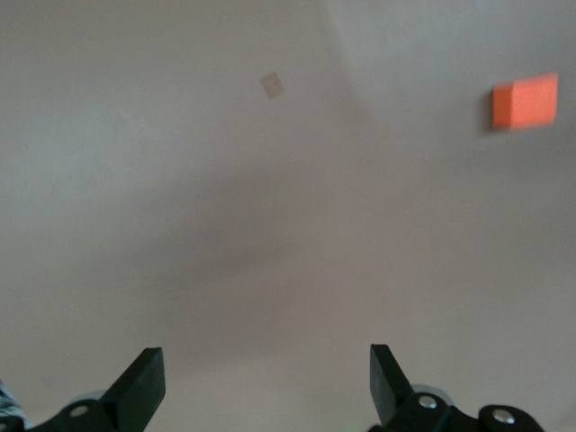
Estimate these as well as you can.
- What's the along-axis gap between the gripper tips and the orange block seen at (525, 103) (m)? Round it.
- 0.26 m
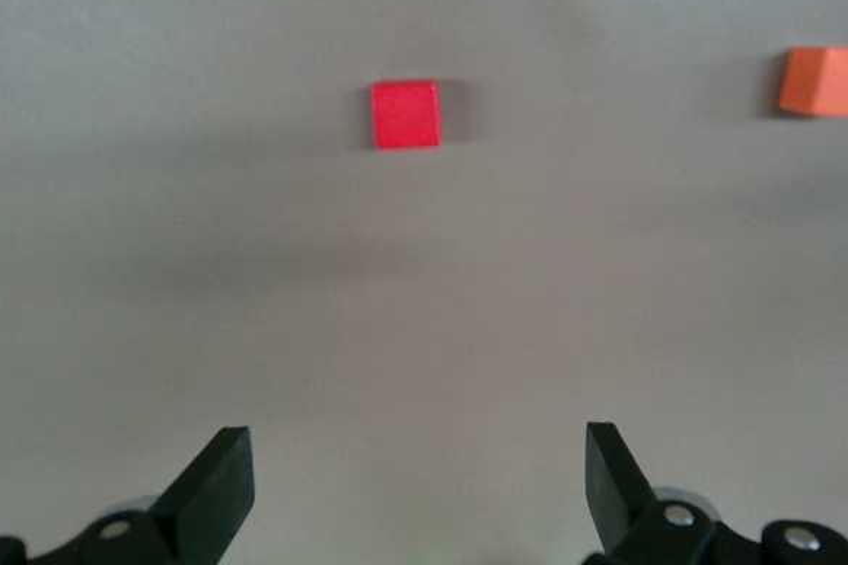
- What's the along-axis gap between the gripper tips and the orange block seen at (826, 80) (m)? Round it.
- 0.27 m
